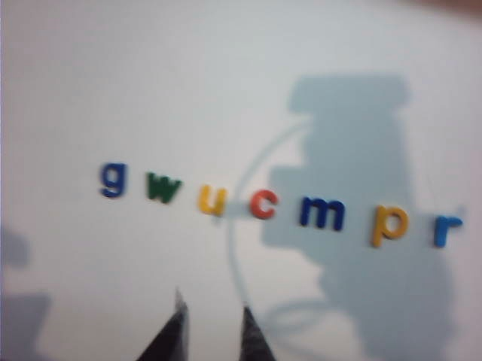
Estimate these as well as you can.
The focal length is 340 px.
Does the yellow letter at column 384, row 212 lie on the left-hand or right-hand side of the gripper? That's right.
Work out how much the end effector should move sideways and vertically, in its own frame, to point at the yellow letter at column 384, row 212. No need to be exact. You'd move 0.11 metres right and 0.08 metres down.
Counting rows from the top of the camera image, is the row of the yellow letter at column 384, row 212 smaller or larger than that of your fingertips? The row number is smaller for the yellow letter at column 384, row 212.
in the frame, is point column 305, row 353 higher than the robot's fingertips No.
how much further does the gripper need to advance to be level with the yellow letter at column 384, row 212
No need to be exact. 0.15 metres ahead.
